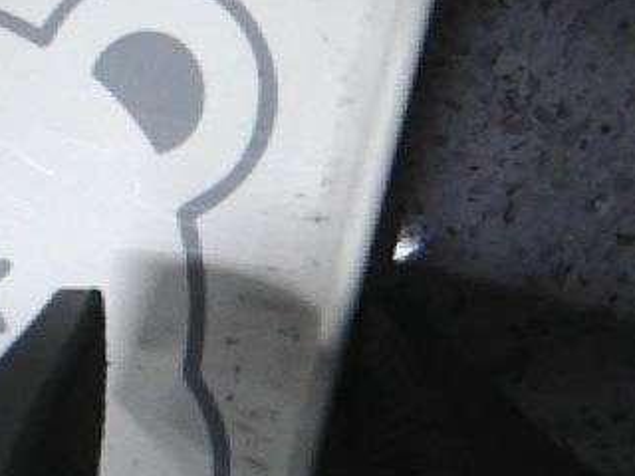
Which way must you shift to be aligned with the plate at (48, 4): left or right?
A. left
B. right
A. left
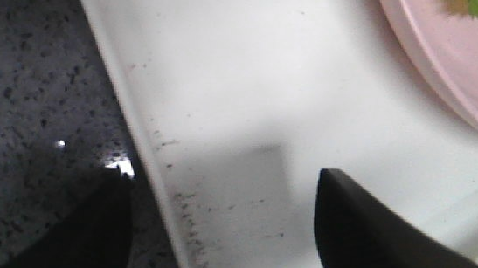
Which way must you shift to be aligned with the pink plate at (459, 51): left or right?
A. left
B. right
B. right
